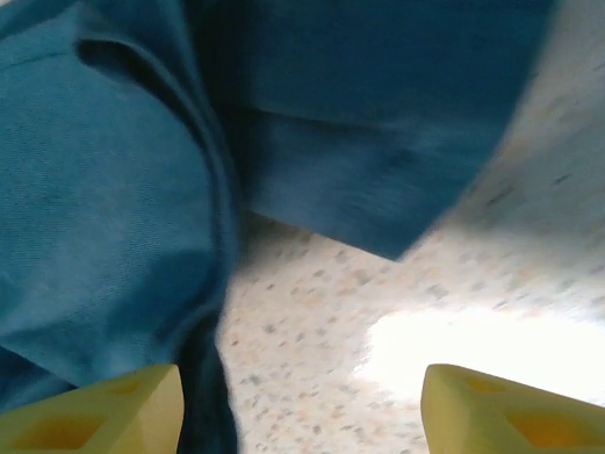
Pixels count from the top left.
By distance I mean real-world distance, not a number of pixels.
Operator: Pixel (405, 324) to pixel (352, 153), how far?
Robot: I get 5.4 cm.
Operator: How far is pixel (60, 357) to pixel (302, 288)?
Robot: approx 8.0 cm
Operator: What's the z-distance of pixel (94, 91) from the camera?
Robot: The depth is 11.2 cm.
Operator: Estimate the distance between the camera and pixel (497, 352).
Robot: Close to 12.4 cm.
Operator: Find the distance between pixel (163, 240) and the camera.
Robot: Around 12.0 cm.
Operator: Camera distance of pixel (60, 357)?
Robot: Estimated at 14.4 cm.
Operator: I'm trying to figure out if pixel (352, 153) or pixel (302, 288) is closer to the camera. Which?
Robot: Should be pixel (352, 153).
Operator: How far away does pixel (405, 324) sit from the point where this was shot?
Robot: That's 13.5 cm.
